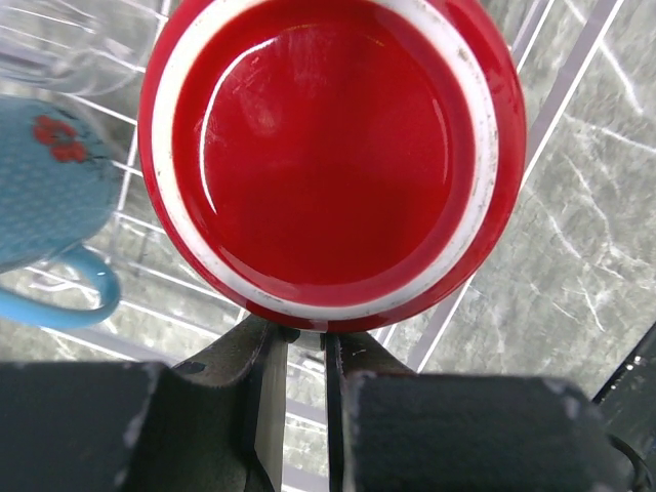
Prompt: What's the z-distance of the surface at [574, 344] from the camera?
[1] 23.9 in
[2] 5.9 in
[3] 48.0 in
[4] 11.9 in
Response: 4

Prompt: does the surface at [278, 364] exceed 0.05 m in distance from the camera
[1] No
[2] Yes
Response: 2

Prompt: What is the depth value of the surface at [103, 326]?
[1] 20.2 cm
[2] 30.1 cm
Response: 2

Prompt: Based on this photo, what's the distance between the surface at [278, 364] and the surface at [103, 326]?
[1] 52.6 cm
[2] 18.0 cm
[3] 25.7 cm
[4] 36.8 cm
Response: 3

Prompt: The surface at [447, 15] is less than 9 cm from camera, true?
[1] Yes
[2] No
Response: 1

